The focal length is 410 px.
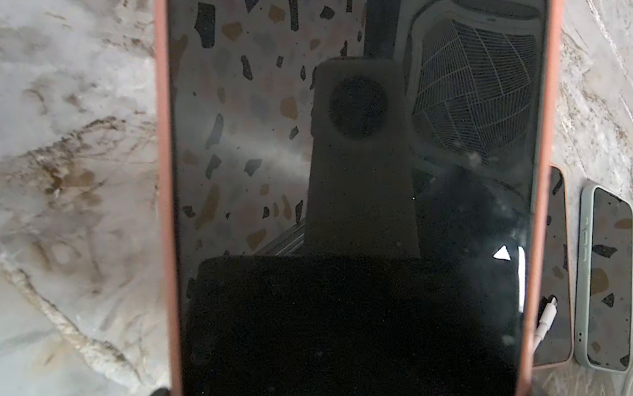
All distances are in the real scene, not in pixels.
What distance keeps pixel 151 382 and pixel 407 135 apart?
16.9cm

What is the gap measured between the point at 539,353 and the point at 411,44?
1.009ft

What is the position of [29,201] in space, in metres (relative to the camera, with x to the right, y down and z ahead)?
(-0.115, 0.000, 0.177)

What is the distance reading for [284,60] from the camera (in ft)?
0.24

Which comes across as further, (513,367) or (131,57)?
(131,57)

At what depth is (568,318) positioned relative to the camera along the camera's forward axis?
32.3cm

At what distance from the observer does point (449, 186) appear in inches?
2.91

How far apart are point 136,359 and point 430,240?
0.524 ft

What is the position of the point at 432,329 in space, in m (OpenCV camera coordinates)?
(0.022, 0.023, 0.079)

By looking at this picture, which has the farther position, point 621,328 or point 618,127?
point 618,127

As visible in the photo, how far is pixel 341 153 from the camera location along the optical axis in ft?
0.24

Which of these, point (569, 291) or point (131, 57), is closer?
point (131, 57)

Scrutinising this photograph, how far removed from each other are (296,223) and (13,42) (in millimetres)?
171

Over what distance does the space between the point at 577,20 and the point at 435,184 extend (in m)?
0.43

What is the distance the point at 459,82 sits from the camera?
7.1 centimetres

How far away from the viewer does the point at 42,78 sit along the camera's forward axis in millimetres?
181

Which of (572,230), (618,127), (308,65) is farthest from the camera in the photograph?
(618,127)

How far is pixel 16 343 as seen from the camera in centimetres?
17.2

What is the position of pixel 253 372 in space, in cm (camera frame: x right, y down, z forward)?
(-1.2, 3.1, 8.4)

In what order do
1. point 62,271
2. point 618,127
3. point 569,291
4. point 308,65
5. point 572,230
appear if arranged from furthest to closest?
point 618,127
point 572,230
point 569,291
point 62,271
point 308,65

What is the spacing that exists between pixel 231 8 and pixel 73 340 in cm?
16.0

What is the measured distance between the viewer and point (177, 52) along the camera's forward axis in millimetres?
74

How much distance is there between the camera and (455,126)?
0.236 ft
